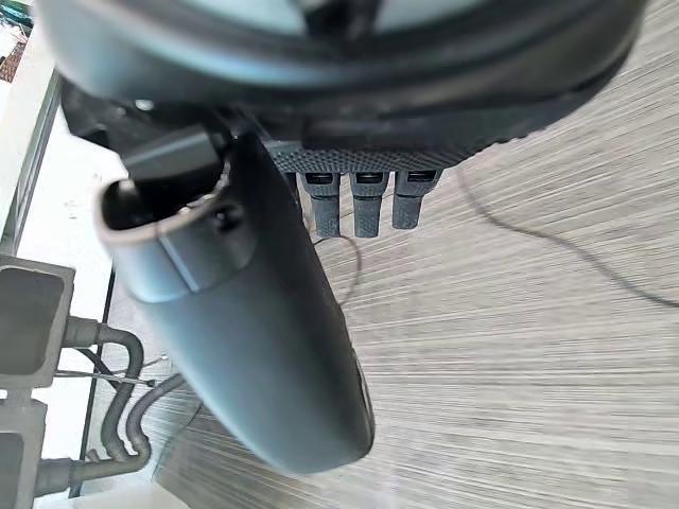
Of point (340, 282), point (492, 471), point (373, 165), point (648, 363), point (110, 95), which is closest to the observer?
point (110, 95)

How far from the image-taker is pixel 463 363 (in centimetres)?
64.1

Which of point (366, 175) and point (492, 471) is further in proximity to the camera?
point (492, 471)

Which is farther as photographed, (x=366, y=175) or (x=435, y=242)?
(x=435, y=242)

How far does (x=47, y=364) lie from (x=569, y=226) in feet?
3.658

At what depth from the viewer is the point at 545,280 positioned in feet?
1.855

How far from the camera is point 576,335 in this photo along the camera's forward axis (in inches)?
20.50

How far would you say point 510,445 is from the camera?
1.830 feet

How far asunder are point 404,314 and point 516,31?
0.741 m

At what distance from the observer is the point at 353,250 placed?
35.69 inches

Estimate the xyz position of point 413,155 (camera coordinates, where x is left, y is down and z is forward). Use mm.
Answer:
(-20, -30, 92)

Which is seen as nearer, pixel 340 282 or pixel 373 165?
pixel 373 165

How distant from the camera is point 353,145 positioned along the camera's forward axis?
0.064 meters

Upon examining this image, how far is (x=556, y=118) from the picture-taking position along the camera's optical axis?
5.6 centimetres

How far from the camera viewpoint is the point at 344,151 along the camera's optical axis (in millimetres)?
77

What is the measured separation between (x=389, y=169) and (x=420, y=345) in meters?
0.659

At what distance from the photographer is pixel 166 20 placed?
37 mm

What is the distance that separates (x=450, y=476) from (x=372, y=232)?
25.51 inches

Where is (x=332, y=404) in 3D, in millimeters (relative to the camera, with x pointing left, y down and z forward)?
(3, 30, 66)

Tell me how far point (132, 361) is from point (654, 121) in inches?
51.50

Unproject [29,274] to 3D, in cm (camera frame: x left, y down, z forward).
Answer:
(72.5, 3.4, 72.7)

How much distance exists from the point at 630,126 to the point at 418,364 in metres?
0.577

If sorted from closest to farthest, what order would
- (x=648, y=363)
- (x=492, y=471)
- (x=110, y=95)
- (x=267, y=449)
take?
(x=110, y=95)
(x=267, y=449)
(x=648, y=363)
(x=492, y=471)
